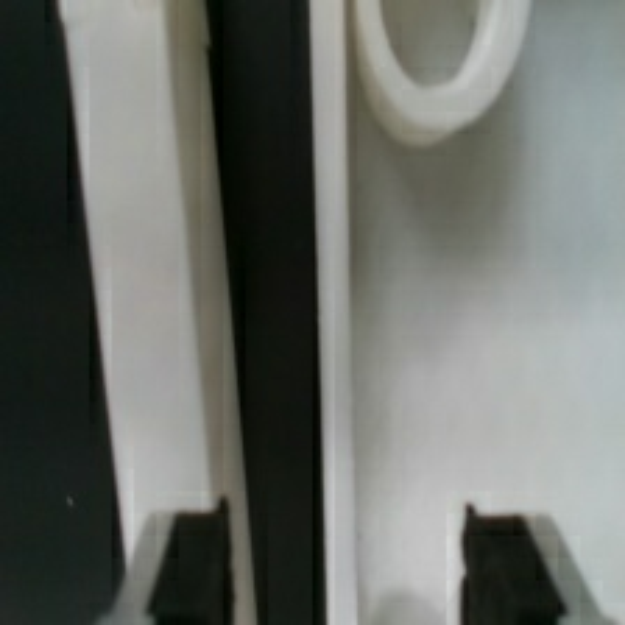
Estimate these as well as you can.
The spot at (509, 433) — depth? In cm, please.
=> 11.6
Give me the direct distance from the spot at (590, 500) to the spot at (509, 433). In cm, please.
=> 2.4
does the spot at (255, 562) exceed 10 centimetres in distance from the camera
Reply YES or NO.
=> YES.
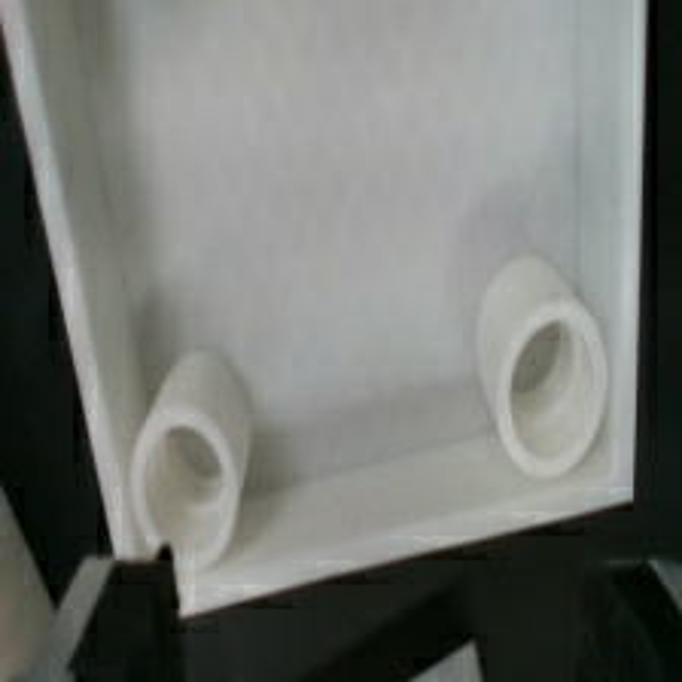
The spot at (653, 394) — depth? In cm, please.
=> 17.8
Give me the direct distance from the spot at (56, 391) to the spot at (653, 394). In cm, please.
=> 21.8
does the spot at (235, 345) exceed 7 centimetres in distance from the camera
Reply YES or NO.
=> YES.
